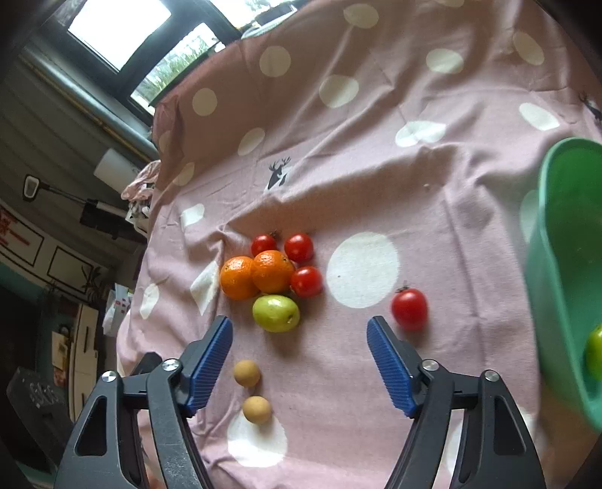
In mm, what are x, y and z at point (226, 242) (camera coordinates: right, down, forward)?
(-88, -18, 265)

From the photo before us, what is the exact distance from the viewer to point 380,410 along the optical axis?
0.137 m

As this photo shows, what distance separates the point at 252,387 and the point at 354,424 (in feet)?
0.344

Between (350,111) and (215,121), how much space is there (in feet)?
1.008

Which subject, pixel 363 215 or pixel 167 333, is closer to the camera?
pixel 363 215

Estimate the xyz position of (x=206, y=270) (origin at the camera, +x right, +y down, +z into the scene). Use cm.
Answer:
(-11.3, 1.4, 26.2)

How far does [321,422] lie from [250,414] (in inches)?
2.34

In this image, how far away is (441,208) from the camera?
16.7cm

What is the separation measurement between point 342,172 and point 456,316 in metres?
0.165

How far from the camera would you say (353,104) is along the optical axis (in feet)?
0.926

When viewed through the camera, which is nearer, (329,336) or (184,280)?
(329,336)

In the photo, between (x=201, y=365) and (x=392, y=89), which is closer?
(x=201, y=365)

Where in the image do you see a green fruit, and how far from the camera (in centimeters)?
(275,312), 18.7 centimeters

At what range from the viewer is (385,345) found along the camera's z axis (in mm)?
89

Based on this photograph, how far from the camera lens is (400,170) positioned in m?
0.185

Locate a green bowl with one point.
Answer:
(563, 263)

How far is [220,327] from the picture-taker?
10.3cm

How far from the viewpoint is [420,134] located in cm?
21.7

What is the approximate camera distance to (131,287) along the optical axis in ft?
4.365

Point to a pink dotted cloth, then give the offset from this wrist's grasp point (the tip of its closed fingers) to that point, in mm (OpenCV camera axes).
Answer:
(433, 210), offset (113, -78, 44)
